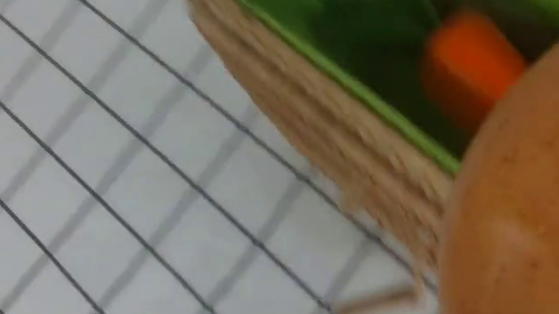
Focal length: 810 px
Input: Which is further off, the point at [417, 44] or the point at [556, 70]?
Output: the point at [417, 44]
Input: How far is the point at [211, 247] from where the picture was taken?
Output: 0.438 m
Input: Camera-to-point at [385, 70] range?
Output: 0.385 m
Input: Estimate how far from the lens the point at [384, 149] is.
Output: 0.282 m
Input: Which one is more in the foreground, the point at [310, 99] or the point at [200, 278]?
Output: the point at [310, 99]
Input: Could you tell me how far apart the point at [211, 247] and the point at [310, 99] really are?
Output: 0.159 m
